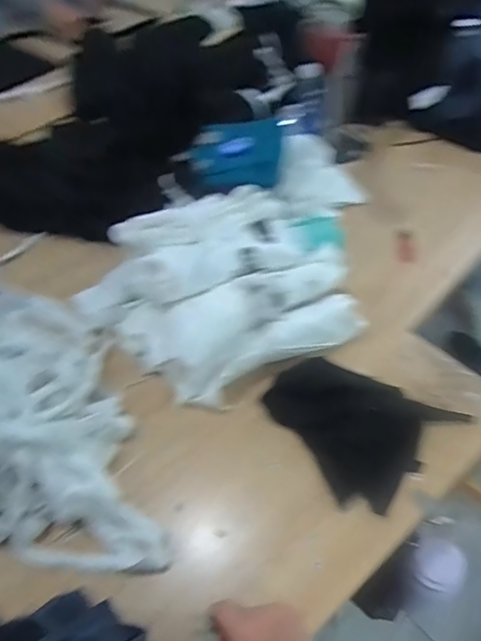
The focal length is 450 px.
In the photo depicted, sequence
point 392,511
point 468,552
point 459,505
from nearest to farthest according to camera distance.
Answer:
point 392,511
point 468,552
point 459,505

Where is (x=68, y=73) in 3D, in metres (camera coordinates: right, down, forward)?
(-0.536, -0.770, 1.637)

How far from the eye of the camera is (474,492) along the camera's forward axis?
3.308ft

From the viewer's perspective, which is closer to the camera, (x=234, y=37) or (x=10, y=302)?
(x=10, y=302)

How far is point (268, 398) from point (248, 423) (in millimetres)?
44

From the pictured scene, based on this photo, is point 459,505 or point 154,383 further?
point 459,505

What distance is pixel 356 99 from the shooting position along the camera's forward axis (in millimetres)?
1136

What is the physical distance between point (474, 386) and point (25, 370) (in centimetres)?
64.1

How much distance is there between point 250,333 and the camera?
647mm

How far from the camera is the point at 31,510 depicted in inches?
21.87

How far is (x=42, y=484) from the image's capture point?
556 mm

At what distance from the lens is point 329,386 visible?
23.15 inches

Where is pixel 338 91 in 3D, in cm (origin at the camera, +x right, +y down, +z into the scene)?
(22.4, -49.8, 106.5)

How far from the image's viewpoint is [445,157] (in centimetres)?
119.1

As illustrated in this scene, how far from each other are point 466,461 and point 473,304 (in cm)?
119.1

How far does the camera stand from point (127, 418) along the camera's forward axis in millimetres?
648

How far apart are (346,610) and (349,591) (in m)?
0.727

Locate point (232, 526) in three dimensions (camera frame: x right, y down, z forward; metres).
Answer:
(-0.009, 0.252, 0.528)

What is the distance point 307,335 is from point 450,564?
0.373m

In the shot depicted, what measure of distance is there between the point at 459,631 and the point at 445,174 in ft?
3.832

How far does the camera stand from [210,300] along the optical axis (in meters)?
0.638

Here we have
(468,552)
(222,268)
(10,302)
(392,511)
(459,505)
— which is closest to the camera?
(392,511)

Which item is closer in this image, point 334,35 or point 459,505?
point 334,35
